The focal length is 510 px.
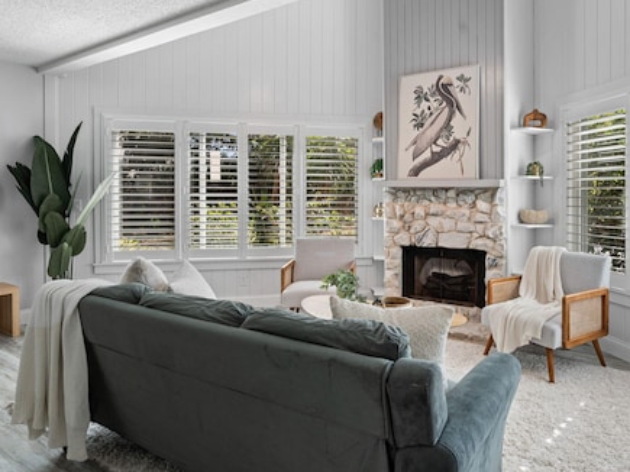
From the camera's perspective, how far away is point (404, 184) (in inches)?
209

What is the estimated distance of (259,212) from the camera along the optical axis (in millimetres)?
6168

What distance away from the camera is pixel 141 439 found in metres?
2.61

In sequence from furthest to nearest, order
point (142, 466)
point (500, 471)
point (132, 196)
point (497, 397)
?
point (132, 196), point (142, 466), point (500, 471), point (497, 397)

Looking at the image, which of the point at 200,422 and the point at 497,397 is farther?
the point at 200,422

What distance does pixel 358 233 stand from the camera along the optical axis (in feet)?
20.8

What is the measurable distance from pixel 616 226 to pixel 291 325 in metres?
3.43

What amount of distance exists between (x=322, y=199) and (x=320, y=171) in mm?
340

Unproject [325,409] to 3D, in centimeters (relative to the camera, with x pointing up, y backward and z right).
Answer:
(-60, -179, 4)

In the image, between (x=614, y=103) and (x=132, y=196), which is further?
(x=132, y=196)

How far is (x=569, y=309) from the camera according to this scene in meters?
3.54

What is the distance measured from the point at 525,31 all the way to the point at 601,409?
3.67 metres

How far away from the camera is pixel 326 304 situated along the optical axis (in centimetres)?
414

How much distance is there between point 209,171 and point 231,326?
416 cm

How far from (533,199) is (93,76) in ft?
16.3

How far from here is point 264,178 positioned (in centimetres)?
618

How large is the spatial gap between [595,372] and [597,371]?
0.14 ft

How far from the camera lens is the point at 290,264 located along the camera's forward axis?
535 cm

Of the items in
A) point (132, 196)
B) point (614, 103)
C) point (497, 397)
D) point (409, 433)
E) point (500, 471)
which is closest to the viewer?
point (409, 433)

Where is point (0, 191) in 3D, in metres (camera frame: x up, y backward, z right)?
(0.46, -5.43, -3.16)

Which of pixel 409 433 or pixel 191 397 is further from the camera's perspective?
pixel 191 397

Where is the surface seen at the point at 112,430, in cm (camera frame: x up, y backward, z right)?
(-102, -283, -106)

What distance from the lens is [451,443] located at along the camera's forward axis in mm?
1566
